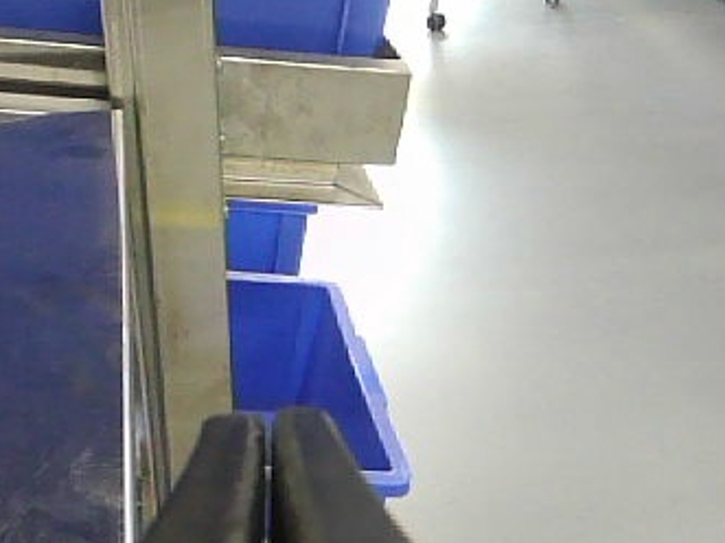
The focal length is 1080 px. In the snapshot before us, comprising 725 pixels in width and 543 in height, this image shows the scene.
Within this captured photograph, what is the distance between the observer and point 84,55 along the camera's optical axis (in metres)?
0.647

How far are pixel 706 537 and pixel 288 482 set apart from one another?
1.478 metres

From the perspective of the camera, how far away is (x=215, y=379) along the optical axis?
0.724 m

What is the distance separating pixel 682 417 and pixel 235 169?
3.758 ft

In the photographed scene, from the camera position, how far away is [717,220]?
2.257m

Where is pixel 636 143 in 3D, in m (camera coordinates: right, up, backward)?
(0.632, 0.300, -2.591)

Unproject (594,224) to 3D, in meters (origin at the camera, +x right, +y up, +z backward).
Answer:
(0.462, 0.096, -2.232)

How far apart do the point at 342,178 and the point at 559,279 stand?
1.329 meters

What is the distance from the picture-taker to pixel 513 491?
153.6cm

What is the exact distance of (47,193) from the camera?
52.9 cm

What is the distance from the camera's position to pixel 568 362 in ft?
5.931

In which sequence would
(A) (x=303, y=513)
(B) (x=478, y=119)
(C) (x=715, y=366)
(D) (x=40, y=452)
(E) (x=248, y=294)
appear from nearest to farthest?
1. (A) (x=303, y=513)
2. (D) (x=40, y=452)
3. (E) (x=248, y=294)
4. (C) (x=715, y=366)
5. (B) (x=478, y=119)

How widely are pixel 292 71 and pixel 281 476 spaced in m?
0.615

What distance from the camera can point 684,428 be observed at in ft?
5.476

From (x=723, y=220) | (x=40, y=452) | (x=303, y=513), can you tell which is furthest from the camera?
(x=723, y=220)

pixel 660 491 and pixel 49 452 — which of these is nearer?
pixel 49 452

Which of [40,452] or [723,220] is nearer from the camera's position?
[40,452]

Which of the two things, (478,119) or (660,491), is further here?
(478,119)

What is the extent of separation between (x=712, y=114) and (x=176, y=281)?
7.540ft

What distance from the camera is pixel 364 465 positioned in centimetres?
107.4

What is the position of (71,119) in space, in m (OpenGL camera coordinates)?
(-0.168, 0.088, -0.611)

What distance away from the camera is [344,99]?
0.713 metres

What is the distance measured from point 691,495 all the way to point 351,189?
958mm
